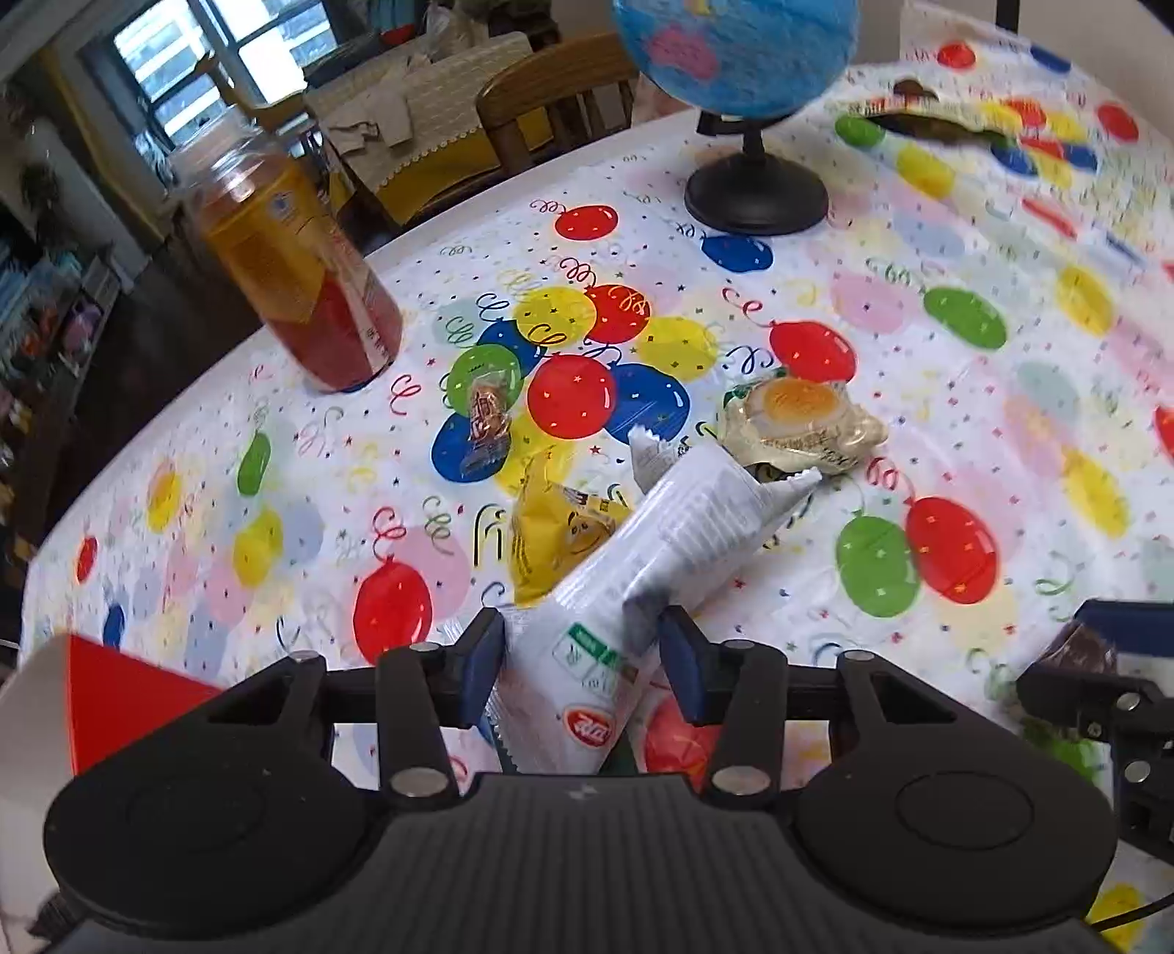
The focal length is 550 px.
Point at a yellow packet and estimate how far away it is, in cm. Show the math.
Pixel: (560, 525)
Edge pixels: (513, 585), (577, 491)
Apparent size = sqrt((577 - 513)**2 + (585 - 491)**2) = 114 px
Actual size ~ 4.2 cm
Distance from the camera = focal length * actual size / apparent size = 550 * 4.2 / 114 = 20.3 cm
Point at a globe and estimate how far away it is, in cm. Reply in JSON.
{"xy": [735, 57], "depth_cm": 18.9}
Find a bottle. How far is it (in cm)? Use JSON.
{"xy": [250, 203], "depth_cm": 20.5}
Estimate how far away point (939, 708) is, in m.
0.070
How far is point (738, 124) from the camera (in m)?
0.262
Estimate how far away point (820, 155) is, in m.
0.321
